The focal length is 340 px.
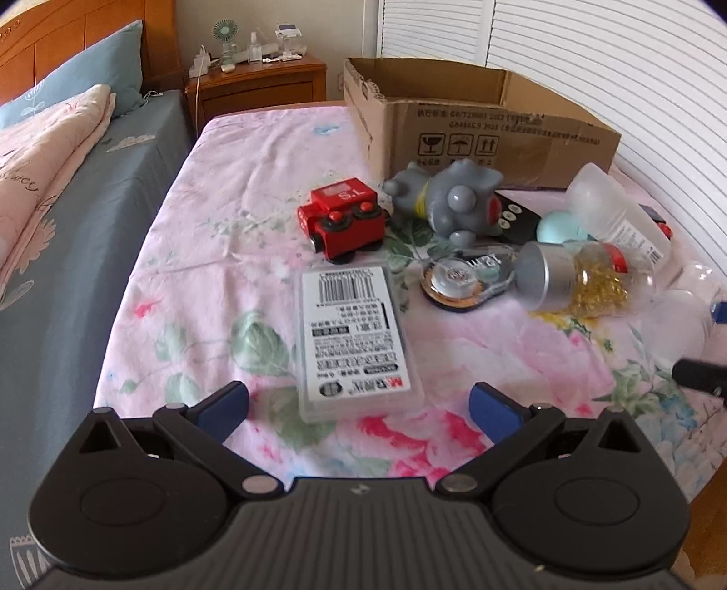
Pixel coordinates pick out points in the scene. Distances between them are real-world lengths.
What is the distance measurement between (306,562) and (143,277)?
0.221 metres

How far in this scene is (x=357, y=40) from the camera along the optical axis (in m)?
1.192

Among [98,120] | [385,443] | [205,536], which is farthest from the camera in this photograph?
[98,120]

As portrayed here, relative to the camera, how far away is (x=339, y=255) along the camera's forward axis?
20.7 cm

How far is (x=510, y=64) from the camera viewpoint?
589 mm

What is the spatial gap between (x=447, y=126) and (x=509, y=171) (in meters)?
0.077

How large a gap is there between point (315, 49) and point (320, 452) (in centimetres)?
158.2

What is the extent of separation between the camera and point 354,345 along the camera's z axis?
158mm

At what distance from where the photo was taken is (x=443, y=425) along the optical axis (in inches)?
5.63

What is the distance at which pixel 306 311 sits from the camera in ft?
0.562

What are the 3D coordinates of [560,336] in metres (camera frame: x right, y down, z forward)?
(0.118, 0.019, 0.173)

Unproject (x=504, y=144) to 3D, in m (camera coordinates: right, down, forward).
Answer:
(0.117, -0.130, 0.234)

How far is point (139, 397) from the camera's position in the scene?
14.6 cm

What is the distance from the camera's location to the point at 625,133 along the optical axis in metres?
0.398

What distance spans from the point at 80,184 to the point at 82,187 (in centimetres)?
2.6

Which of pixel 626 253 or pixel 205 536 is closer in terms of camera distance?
pixel 205 536

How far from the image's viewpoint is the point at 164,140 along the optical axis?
0.661 metres

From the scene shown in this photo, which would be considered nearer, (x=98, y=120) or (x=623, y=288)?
(x=623, y=288)

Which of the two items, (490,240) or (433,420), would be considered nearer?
(433,420)

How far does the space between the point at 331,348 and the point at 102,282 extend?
0.352 m

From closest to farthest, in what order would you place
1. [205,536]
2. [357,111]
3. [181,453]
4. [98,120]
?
1. [205,536]
2. [181,453]
3. [357,111]
4. [98,120]

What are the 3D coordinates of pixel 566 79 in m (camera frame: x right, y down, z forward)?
(0.414, -0.450, 0.467)

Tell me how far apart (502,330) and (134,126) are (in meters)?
0.976
